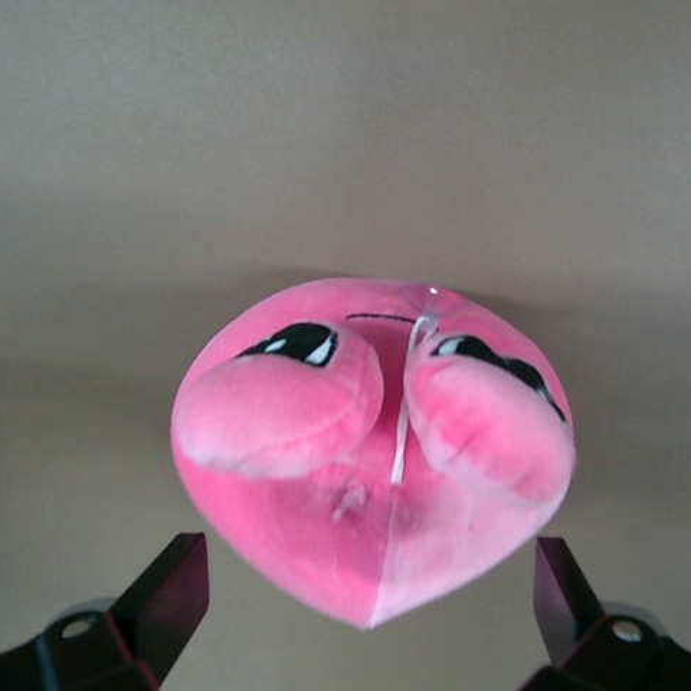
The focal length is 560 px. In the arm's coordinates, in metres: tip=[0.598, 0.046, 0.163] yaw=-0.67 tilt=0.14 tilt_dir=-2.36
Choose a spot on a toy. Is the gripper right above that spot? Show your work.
Toy: at (425, 481)
Where the gripper would land: (383, 501)
Error right in the picture ≈ 0.014 m
Error up in the picture ≈ 0.008 m
Picture right, in the arm's axes = (cos(yaw), sin(yaw)) = (cos(-0.67), sin(-0.67)) = (0.784, -0.621)
Picture up, in the arm's axes = (-sin(yaw), cos(yaw)) = (0.621, 0.784)
Move = error right × picture right + error up × picture up = 0.014 × (0.784, -0.621) + 0.008 × (0.621, 0.784) = (0.016, -0.002) m
Target = tip + move = (0.598, 0.046) + (0.016, -0.002) = (0.614, 0.044) m
Length of the move = √(0.016² + (-0.002)²) = 0.016 m
Lined up (within 0.02 m)? 0.016 < 0.02, so yes
